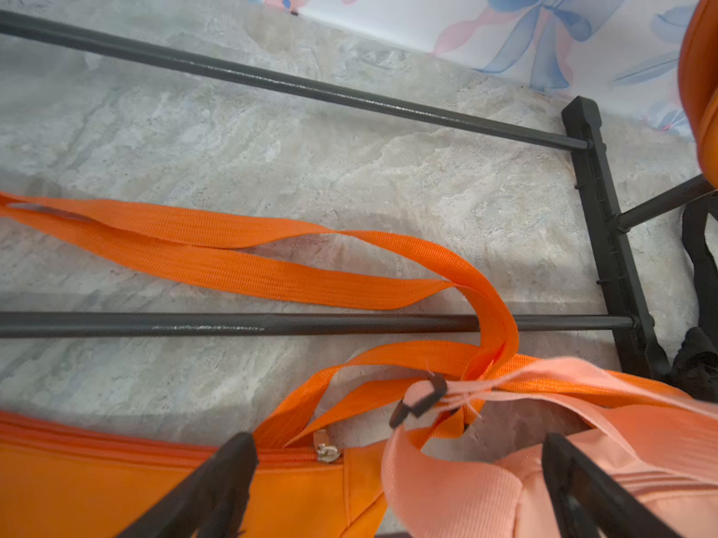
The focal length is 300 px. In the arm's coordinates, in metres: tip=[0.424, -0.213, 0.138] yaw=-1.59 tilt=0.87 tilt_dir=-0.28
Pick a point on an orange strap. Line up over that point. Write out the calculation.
Orange strap: pixel (255, 275)
Going straight down, the gripper lands at: (347, 419)
Gap right in the image ≈ -0.069 m
Gap up in the image ≈ 0.085 m
Image right, in the arm's axes = (cos(yaw), sin(yaw)) = (cos(-1.59), sin(-1.59)) = (-0.019, -1.000)
Image up, in the arm's axes = (-sin(yaw), cos(yaw)) = (1.000, -0.019)
Move = gap right × image right + gap up × image up = -0.069 × (-0.019, -1.000) + 0.085 × (1.000, -0.019) = (0.086, 0.067) m
Goal = tip + move = (0.424, -0.213) + (0.086, 0.067) = (0.510, -0.146) m
Length of the move = √(0.086² + 0.067²) = 0.109 m
Lined up to begin with (within 0.02 m)? 0.109 ≥ 0.02, so no
